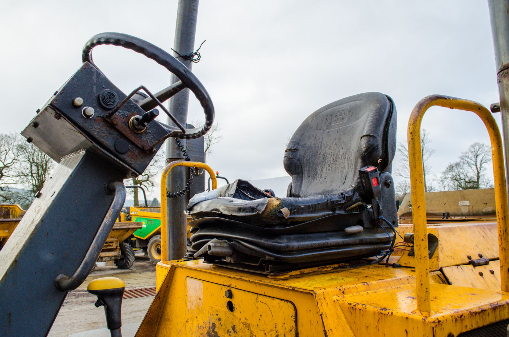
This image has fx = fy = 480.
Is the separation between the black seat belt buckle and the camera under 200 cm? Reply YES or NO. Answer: YES
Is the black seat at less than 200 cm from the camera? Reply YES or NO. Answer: YES
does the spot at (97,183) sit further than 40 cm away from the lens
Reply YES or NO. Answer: YES
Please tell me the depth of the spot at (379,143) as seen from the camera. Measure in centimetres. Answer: 125.0 cm
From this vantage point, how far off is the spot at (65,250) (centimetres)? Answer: 91.3 cm
